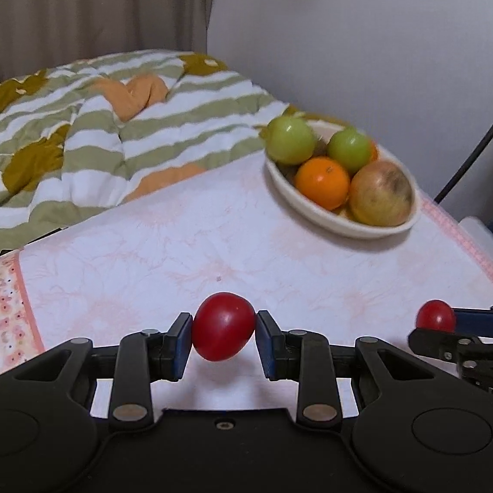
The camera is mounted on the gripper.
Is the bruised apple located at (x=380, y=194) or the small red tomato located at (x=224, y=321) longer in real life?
bruised apple
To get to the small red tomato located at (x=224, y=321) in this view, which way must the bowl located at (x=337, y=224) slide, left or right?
left
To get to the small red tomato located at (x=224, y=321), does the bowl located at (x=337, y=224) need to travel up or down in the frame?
down
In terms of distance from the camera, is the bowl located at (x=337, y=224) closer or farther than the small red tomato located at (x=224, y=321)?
farther
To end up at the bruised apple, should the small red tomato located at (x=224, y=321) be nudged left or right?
right
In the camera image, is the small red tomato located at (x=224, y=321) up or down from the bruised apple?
down
